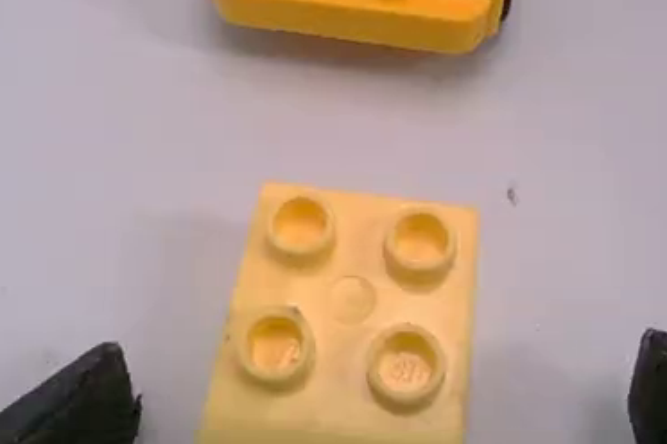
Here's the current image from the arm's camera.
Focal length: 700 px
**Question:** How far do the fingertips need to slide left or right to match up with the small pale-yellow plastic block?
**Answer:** 0.6 centimeters left

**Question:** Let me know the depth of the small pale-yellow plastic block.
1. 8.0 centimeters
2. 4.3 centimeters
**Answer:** 1.

